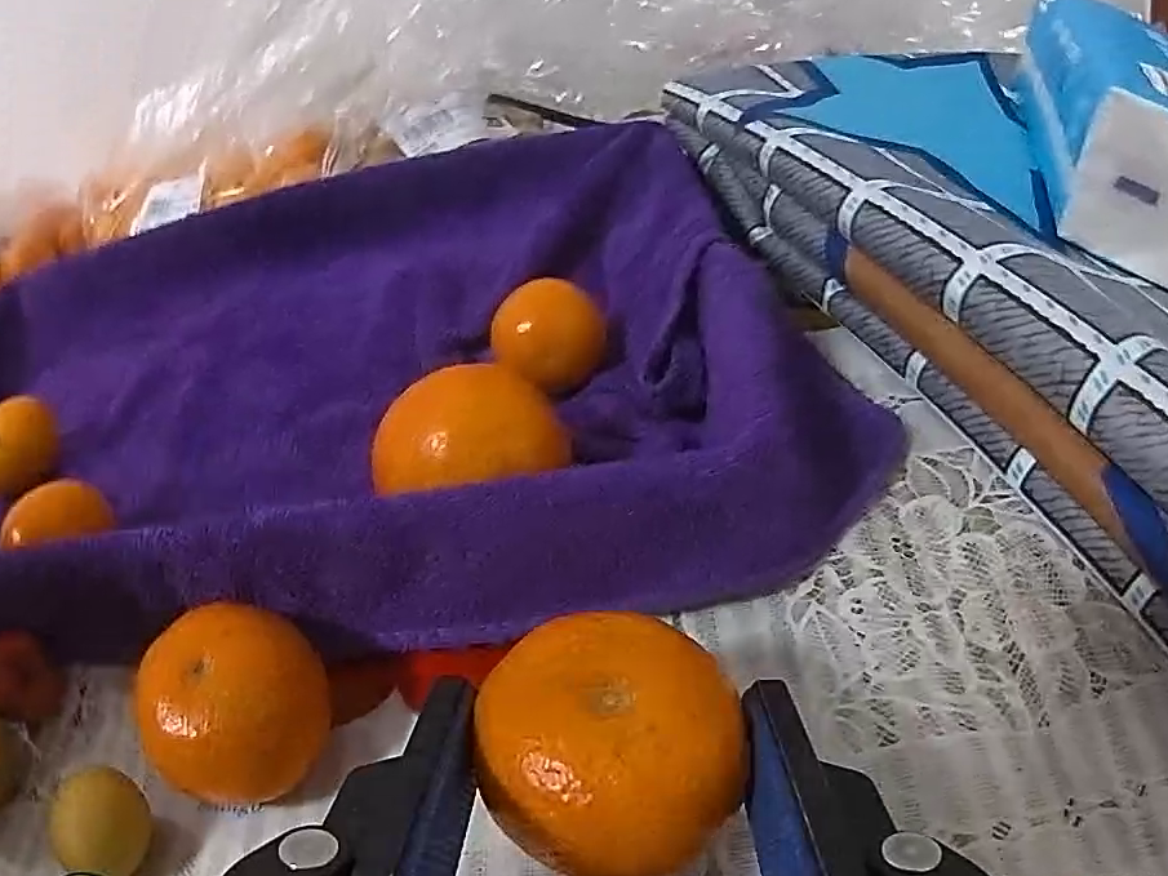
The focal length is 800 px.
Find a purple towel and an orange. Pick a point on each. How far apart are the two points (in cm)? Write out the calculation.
Purple towel: at (218, 368), depth ~ 26.1 cm
Orange: at (605, 723), depth ~ 10.1 cm
Difference in the image plane ~ 16.0 cm
Depth difference = 26.1 - 10.1 = 16.0 cm
Straight-line distance = sqrt(difference in the image plane**2 + depth difference**2) = sqrt(16.0**2 + 16.0**2) = 22.6 cm
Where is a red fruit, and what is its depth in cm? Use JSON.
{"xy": [17, 681], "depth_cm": 15.4}
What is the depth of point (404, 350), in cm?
24.3
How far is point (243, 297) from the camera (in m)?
0.298
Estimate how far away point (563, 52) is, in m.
0.350
